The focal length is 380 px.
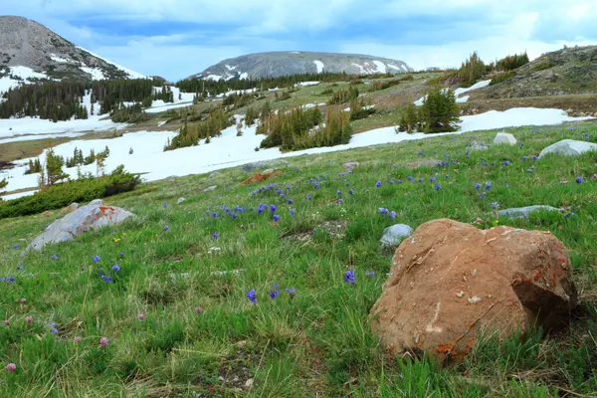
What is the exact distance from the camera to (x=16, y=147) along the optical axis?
6219cm

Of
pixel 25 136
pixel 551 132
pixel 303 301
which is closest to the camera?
pixel 303 301

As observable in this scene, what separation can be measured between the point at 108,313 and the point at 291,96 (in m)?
59.1

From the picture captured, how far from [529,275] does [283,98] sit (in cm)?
5855

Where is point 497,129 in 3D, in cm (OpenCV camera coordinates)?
(1109, -384, 2122)

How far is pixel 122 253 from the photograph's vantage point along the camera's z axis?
4.89 meters

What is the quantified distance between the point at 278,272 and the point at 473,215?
2.62 metres

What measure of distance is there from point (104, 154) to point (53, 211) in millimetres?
25185

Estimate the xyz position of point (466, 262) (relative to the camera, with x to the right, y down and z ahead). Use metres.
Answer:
(1.09, 0.41, 2.48)

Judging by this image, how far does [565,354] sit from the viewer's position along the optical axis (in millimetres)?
2082

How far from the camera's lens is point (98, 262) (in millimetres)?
4723

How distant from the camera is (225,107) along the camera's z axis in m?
67.6

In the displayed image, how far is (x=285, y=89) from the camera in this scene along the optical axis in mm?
75250

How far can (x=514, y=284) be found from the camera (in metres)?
2.25

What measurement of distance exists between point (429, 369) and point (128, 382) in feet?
5.69

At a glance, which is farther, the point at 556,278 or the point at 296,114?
the point at 296,114

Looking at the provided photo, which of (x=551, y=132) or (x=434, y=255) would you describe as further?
(x=551, y=132)

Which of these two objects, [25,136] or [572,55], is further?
[25,136]

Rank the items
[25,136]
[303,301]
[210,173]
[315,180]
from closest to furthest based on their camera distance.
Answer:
1. [303,301]
2. [315,180]
3. [210,173]
4. [25,136]

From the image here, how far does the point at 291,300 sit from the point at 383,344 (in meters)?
0.87

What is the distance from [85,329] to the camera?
290cm

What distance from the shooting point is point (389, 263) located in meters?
3.78

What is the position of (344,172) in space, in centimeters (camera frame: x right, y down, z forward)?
(128, -73, 1057)
